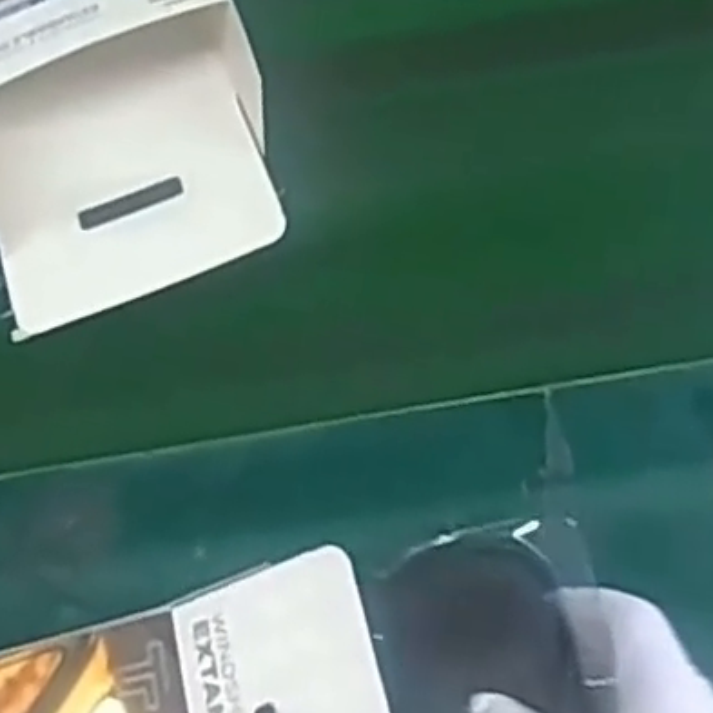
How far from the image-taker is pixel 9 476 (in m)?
0.527

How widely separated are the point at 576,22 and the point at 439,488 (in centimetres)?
31.7

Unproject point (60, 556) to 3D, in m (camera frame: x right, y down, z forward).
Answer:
(-0.136, 0.089, 0.517)

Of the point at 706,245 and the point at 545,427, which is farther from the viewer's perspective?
the point at 706,245

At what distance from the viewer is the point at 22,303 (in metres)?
0.501

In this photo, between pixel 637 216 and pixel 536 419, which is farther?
pixel 637 216

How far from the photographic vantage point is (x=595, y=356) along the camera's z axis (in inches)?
23.65

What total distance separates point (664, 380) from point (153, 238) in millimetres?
249

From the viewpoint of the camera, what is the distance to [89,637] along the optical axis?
0.430m

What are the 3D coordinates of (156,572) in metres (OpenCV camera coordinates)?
(-0.091, 0.095, 0.512)

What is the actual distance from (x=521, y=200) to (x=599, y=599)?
0.270 meters

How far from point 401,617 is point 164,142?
0.799ft

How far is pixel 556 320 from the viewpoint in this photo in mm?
609

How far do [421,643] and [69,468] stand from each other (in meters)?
0.191

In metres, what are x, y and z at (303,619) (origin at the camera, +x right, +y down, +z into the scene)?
(-0.019, 0.089, 0.401)

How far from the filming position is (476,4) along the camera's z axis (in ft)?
2.217

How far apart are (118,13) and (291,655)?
273mm

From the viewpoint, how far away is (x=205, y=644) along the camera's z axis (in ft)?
1.391

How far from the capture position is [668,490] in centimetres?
51.1

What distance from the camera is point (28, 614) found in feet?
1.673
